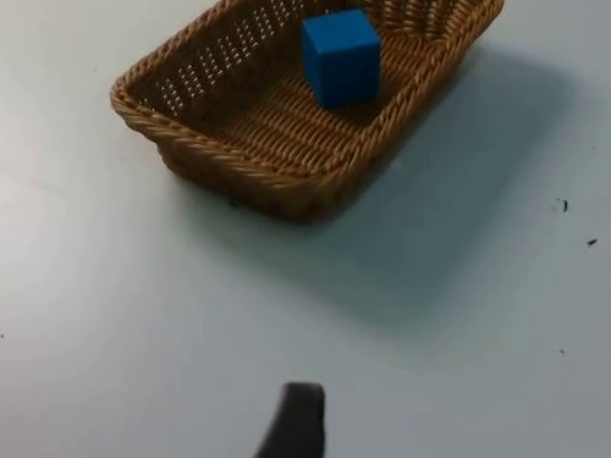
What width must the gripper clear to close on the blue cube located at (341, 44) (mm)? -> 64 millimeters or so.
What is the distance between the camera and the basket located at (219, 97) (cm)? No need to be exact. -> The basket located at (219, 97) sits about 60 centimeters away.
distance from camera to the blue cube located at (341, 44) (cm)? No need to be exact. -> The depth is 55 centimeters.
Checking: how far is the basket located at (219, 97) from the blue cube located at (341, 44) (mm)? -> Best guess: 110 millimeters.
